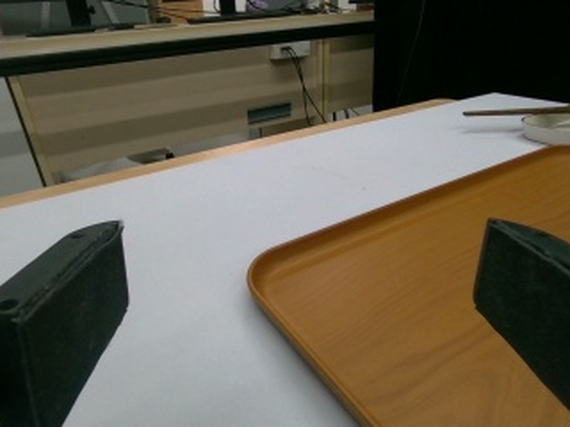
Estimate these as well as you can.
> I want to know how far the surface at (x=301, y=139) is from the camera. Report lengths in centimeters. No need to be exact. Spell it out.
Fifty centimetres
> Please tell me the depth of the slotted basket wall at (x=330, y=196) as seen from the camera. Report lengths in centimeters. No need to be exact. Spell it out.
Slotted basket wall not visible
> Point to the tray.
(x=433, y=267)
